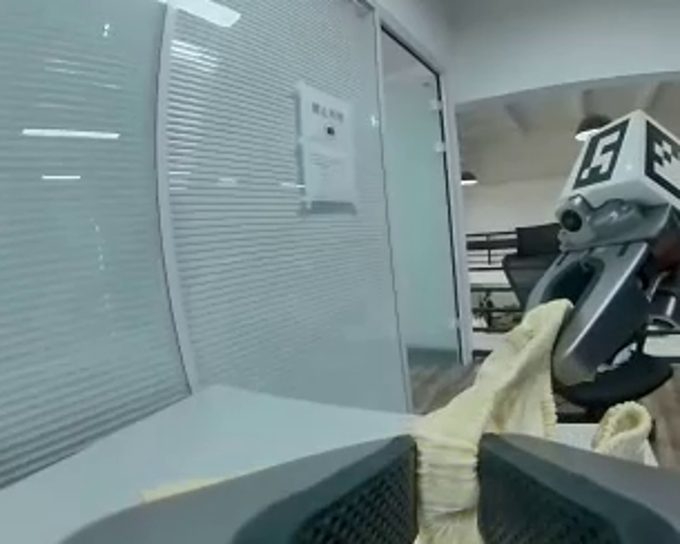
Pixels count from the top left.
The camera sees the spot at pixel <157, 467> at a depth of 0.5 meters.
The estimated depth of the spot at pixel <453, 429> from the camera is 0.1 meters.
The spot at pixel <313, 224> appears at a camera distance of 1.3 meters.
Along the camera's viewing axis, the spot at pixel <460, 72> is 2.3 meters out.
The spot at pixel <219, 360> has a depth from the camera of 1.0 meters.
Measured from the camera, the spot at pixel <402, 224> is 1.9 meters away.
